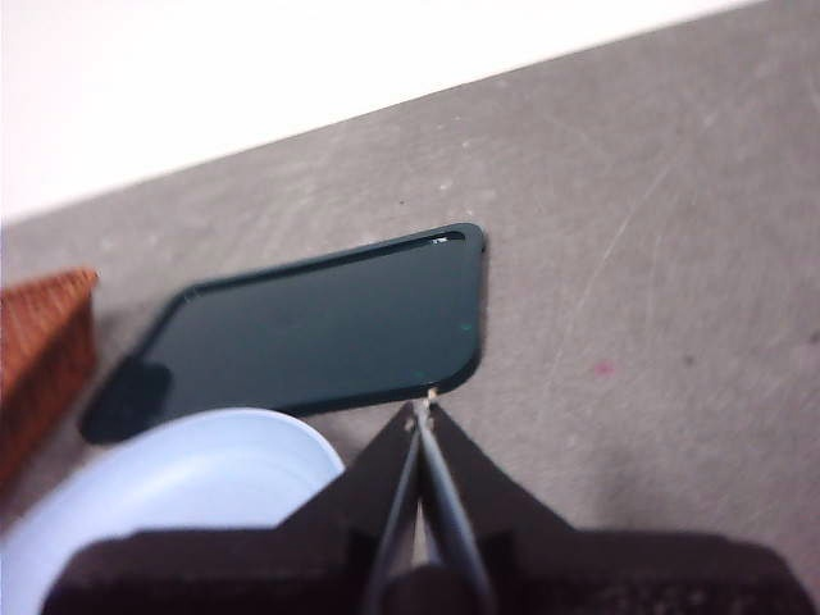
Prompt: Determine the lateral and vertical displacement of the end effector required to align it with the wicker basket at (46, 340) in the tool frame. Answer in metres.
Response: 0.237 m to the left / 0.082 m down.

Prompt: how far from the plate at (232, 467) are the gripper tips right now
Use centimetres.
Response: ~21.9 cm.

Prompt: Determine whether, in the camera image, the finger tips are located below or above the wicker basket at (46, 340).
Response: Below.

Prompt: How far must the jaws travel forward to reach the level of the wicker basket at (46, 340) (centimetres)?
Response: ~23.2 cm.

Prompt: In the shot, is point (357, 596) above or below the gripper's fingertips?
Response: Below.

